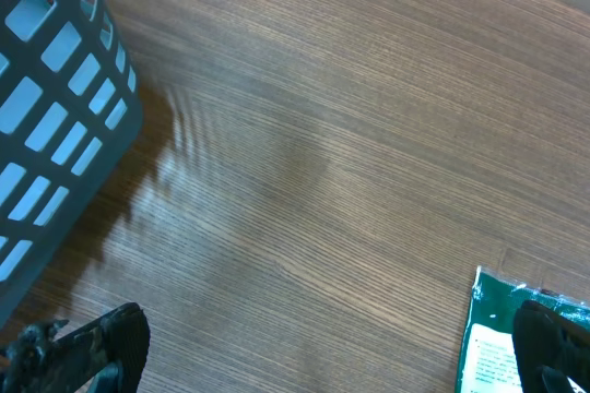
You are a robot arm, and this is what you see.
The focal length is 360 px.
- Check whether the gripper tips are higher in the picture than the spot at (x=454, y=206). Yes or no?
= No.
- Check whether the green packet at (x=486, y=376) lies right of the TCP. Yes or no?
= Yes.
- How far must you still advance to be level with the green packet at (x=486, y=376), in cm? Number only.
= 10.2
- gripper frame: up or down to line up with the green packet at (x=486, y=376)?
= down
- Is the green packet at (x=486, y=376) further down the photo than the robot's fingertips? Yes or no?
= Yes.
